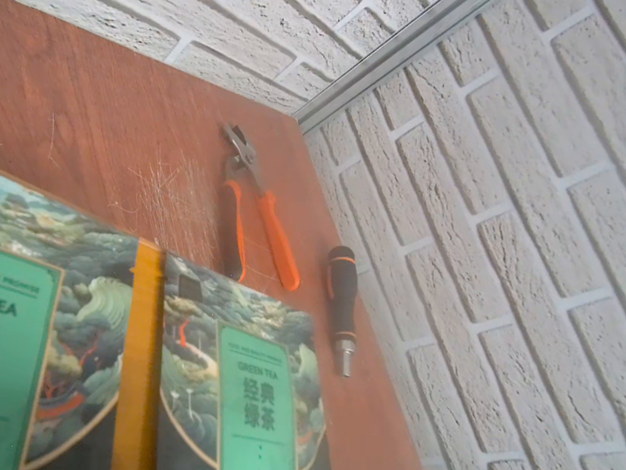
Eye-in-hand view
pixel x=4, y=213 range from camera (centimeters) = 8.8
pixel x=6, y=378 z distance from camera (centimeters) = 7.4
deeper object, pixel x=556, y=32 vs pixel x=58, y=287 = pixel x=556, y=32
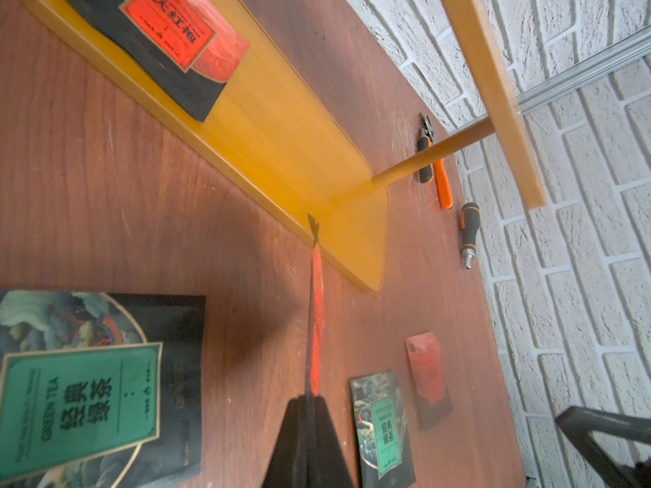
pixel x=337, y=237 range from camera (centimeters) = 23.8
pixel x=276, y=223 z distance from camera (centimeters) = 20.1
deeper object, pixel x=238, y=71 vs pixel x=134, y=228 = pixel x=238, y=71
